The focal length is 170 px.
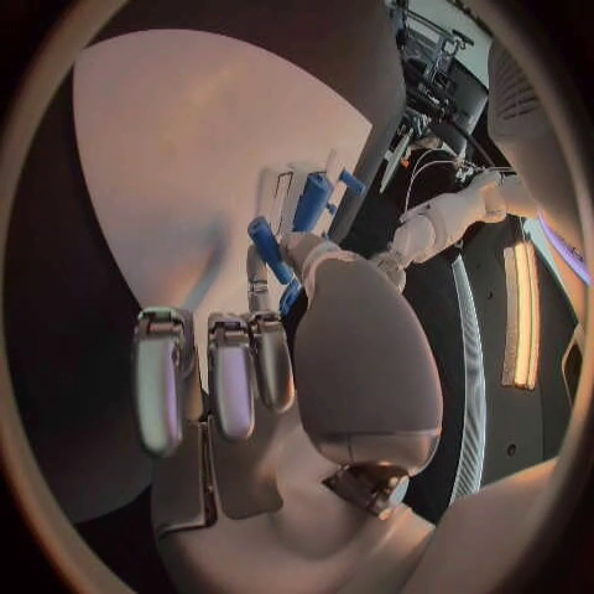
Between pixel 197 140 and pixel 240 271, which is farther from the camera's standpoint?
pixel 240 271

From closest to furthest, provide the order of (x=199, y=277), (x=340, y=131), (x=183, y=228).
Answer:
(x=183, y=228)
(x=199, y=277)
(x=340, y=131)

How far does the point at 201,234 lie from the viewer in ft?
0.327

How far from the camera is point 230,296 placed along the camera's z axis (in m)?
0.177

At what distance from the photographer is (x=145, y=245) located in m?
0.067

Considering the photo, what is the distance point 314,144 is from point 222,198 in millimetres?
112

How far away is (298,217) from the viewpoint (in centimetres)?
16.4

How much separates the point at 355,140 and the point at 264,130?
21.1 cm

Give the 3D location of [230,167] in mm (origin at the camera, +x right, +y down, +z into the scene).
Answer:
(-40, -66, 90)

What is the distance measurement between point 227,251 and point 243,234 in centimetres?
1.9

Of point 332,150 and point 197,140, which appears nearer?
point 197,140

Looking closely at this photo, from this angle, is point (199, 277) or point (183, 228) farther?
point (199, 277)

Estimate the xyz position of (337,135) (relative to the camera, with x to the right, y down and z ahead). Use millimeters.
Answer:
(56, -161, 167)

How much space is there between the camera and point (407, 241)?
332 millimetres

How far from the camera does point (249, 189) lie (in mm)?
116

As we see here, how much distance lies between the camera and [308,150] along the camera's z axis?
0.471 ft

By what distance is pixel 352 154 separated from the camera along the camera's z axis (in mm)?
237

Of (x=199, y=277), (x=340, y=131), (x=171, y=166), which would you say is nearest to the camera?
(x=171, y=166)

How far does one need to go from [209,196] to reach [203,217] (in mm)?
12

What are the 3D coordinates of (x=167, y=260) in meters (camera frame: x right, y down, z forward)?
(-0.078, -0.018, 0.085)

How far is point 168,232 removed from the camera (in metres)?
0.077

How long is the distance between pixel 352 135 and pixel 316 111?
0.121m

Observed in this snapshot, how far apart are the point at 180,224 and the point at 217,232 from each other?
0.032 metres
